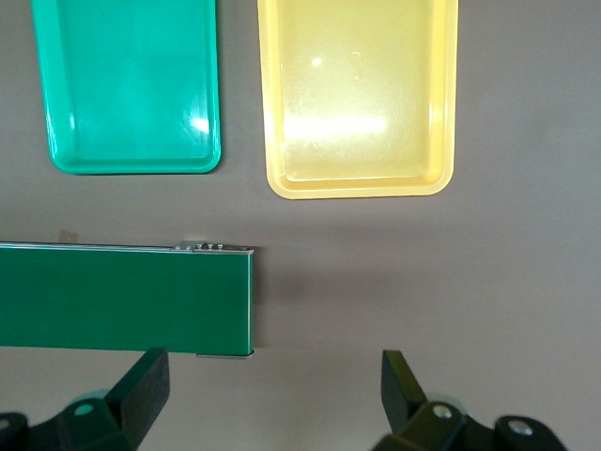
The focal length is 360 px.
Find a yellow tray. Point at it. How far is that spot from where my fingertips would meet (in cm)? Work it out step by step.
Where the fingertips would meet: at (278, 359), depth ≈ 16.4 cm
Yellow tray: at (360, 70), depth ≈ 51.7 cm
Forward = object depth - fingertip depth = 51.7 - 16.4 = 35.3 cm
Right of the fingertips ≈ 9.3 cm
Down from the fingertips ≈ -28.2 cm
Straight-line distance = sqrt(forward^2 + right^2 + down^2) = sqrt(35.3^2 + 9.3^2 + (-28.2)^2) = 46.1 cm
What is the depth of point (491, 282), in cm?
56.2
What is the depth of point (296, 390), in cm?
60.1
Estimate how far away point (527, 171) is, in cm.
53.3
